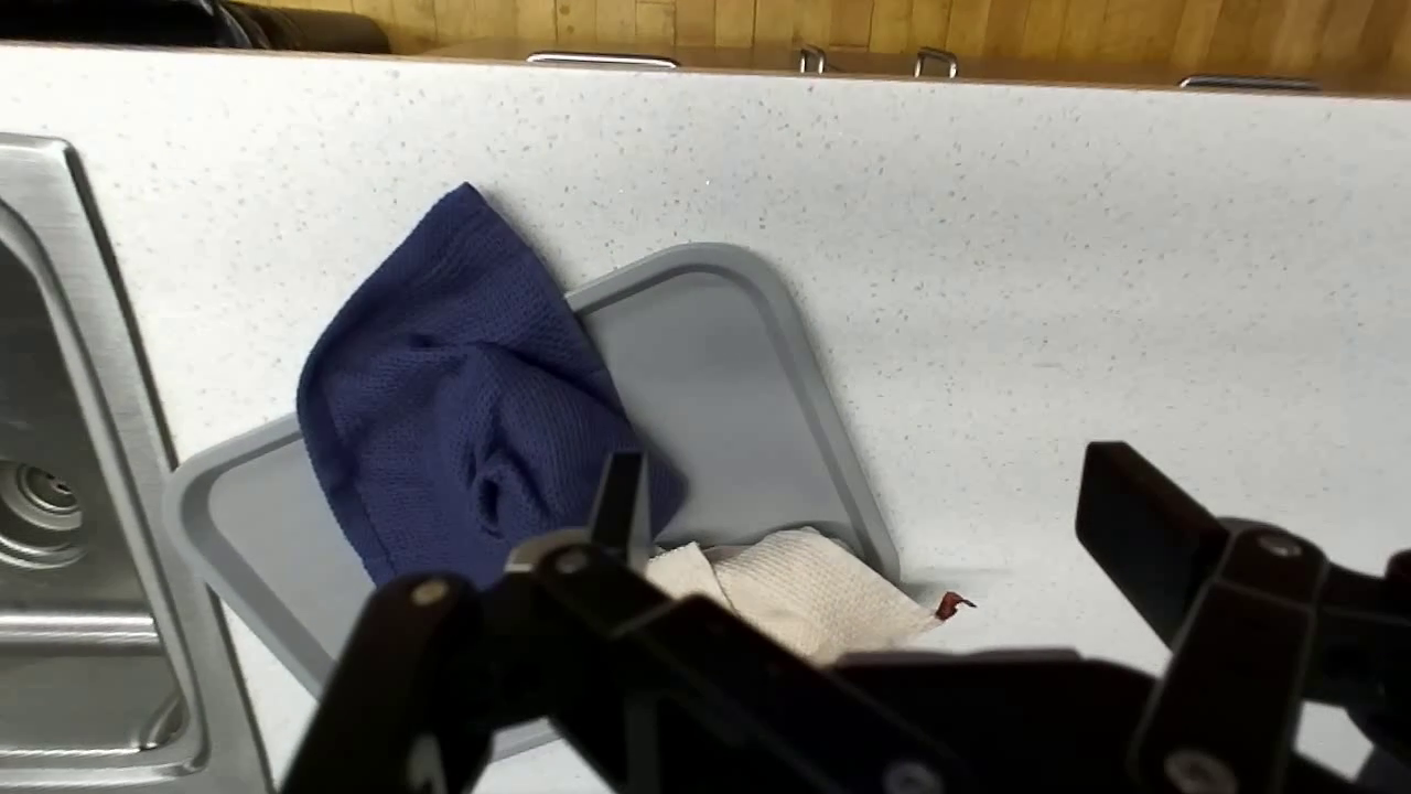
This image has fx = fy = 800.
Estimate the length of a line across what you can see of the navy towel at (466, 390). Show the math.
True size ≈ 18.5 cm
Endpoints: (320, 481), (577, 322)
Apparent size = √((577 - 320)² + (481 - 322)²) = 302 px
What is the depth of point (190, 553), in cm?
50.7
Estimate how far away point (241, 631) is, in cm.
55.9
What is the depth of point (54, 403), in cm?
51.2
